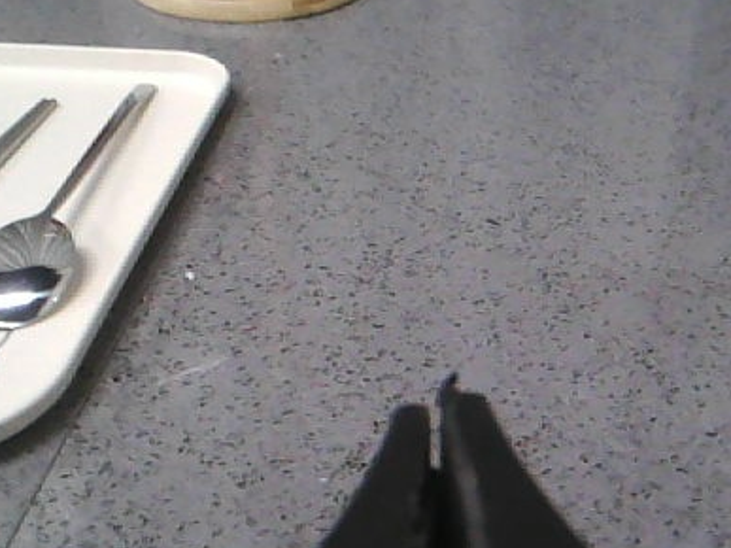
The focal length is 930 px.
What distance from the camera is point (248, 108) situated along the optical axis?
450 mm

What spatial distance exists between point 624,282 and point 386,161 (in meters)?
0.12

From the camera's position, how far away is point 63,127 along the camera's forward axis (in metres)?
0.43

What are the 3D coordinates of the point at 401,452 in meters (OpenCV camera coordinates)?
(0.004, 0.019, 0.099)

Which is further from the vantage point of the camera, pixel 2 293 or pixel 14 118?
pixel 14 118

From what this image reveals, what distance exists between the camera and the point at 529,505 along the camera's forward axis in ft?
0.29

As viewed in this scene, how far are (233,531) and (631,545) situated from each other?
0.10m

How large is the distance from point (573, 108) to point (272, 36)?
181 mm

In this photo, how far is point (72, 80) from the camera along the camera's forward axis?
0.47m

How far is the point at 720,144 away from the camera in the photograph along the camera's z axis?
416 mm

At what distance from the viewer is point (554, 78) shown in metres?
0.47

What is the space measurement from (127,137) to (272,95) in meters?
0.08

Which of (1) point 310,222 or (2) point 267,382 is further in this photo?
(1) point 310,222

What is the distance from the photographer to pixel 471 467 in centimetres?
9.4

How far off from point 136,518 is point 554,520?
0.629ft

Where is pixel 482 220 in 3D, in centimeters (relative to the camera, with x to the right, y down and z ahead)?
(4.7, -2.1, 36.8)

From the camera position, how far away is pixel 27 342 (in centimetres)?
31.1

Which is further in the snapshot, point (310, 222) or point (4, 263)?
point (310, 222)

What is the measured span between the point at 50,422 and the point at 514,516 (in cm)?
22.7

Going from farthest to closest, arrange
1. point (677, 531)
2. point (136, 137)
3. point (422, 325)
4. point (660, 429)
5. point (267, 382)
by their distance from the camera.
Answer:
point (136, 137), point (422, 325), point (267, 382), point (660, 429), point (677, 531)

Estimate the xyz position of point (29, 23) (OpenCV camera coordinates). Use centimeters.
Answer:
(-19.0, -14.3, 53.7)

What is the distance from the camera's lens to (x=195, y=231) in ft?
1.20

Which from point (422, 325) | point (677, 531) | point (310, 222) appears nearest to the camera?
point (677, 531)
